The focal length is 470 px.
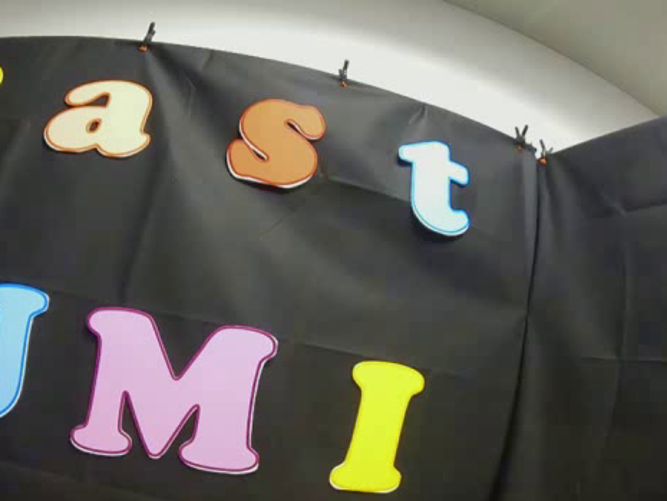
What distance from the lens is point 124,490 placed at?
652mm

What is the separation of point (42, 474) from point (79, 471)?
0.253ft

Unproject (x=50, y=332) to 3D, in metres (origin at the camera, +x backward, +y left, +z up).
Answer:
(-0.713, 0.514, -0.149)

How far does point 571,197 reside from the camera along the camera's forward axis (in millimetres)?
1181

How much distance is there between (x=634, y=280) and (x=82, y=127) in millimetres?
1275

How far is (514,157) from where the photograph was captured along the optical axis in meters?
1.31

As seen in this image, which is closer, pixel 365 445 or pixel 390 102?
pixel 365 445

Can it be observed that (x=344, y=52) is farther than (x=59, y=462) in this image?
Yes

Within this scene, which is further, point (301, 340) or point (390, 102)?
point (390, 102)

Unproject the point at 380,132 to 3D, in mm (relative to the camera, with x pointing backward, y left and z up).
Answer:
(-1144, -125, 345)

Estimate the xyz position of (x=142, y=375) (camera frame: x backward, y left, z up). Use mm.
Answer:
(-740, 340, -245)

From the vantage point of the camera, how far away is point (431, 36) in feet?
5.24

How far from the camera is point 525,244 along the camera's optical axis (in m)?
1.19

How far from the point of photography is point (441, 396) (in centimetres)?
92.1

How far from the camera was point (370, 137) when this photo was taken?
1.12 metres

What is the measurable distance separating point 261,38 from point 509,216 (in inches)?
36.35

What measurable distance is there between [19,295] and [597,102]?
2318 millimetres

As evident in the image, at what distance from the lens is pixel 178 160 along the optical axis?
2.977 ft

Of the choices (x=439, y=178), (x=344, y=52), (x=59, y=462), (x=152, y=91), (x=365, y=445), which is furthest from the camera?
(x=344, y=52)

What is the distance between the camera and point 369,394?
34.05 inches

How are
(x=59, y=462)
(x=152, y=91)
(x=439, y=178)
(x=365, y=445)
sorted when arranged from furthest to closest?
(x=439, y=178) > (x=152, y=91) > (x=365, y=445) > (x=59, y=462)

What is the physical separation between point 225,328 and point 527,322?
75.3cm

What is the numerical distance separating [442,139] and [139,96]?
2.546ft
